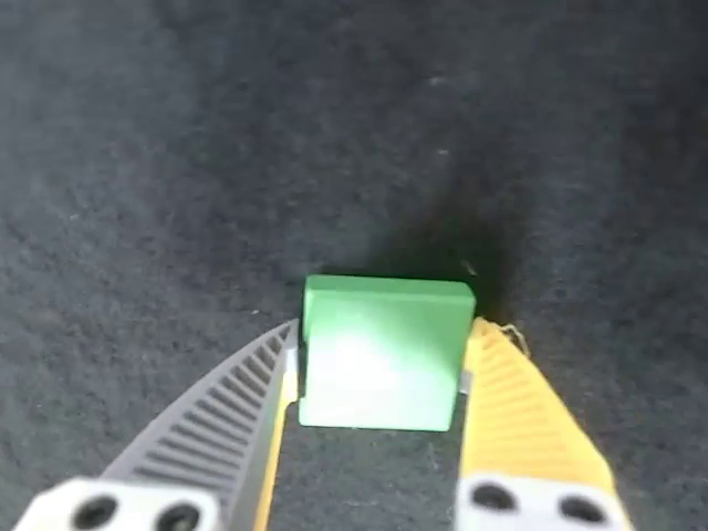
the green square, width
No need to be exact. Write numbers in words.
Thirty-nine millimetres
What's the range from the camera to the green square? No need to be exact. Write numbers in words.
One hundred twenty-five millimetres
